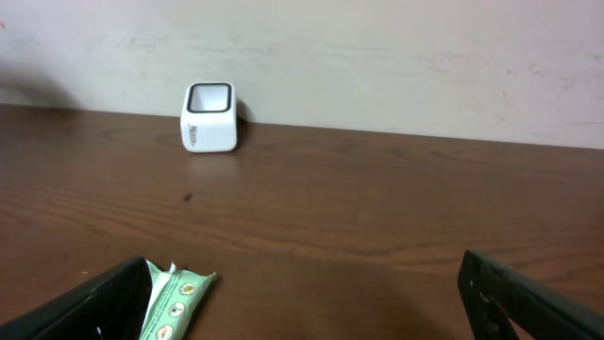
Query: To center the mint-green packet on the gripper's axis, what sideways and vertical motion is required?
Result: Left 9.8cm / down 12.2cm.
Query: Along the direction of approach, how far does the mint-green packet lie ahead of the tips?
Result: Approximately 11.6cm.
